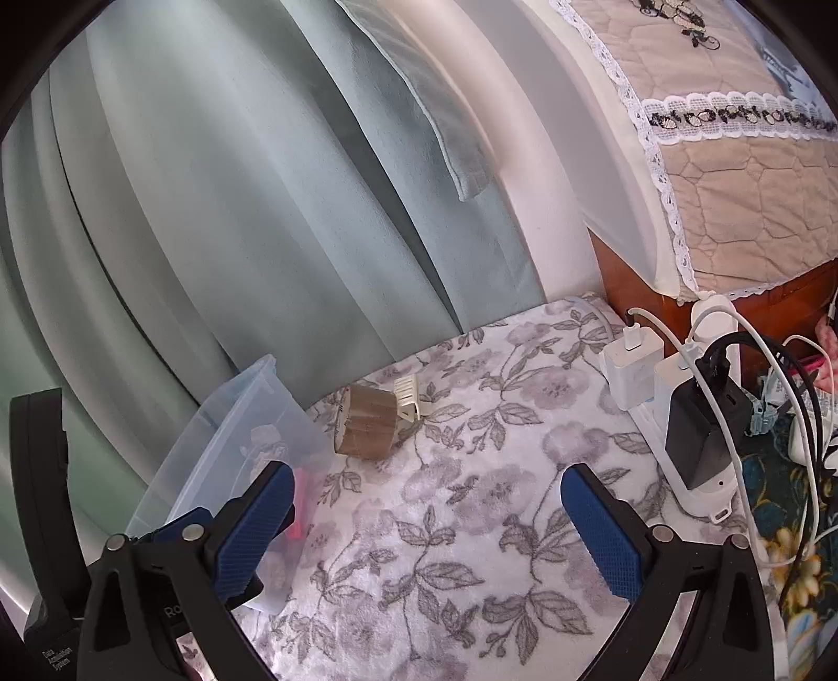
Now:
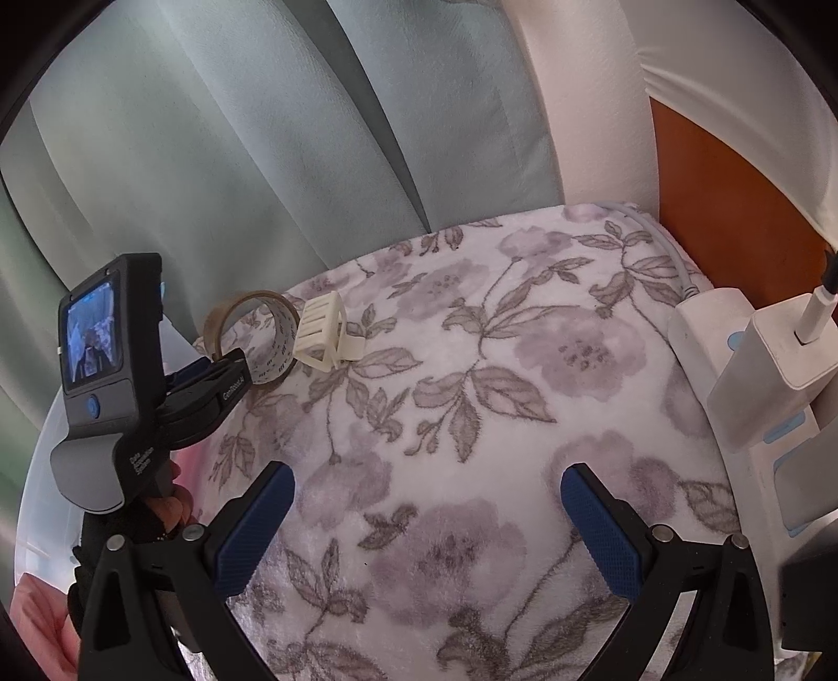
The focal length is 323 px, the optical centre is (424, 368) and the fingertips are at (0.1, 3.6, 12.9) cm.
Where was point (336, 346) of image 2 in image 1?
[417, 406]
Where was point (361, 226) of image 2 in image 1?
[418, 331]
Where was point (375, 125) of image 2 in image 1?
[425, 266]
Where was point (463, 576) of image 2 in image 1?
[506, 500]
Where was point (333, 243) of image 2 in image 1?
[401, 343]
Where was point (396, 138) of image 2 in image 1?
[439, 274]
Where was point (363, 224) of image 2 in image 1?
[419, 329]
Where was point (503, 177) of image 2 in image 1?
[506, 291]
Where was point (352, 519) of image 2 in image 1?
[441, 491]
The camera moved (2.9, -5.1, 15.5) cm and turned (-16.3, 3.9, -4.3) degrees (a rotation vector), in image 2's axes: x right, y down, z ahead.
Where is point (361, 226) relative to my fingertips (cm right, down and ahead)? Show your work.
Match in image 1: (418, 331)
Lens distortion: too large to triangulate
Depth by eye ~ 27.2 cm
Right of the camera ~ -5.8 cm
Down from the camera ~ -13.1 cm
From the fingertips = (right, down, depth) - fingertips = (-5.8, -13.1, 27.2) - (0.1, 3.6, 12.9) = (-5.9, -16.7, 14.3) cm
If I closed now, would that point be between the fingertips? no
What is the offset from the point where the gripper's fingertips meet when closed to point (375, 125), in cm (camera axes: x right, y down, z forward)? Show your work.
Match in image 1: (425, 266)
Lens distortion: too large to triangulate
Depth by eye ~ 19.4 cm
Right of the camera ~ -3.8 cm
Down from the camera ~ -18.7 cm
From the fingertips = (right, down, depth) - fingertips = (-3.8, -18.7, 19.4) - (0.1, 3.6, 12.9) = (-3.9, -22.3, 6.5) cm
If I closed now, would that point be between the fingertips? no
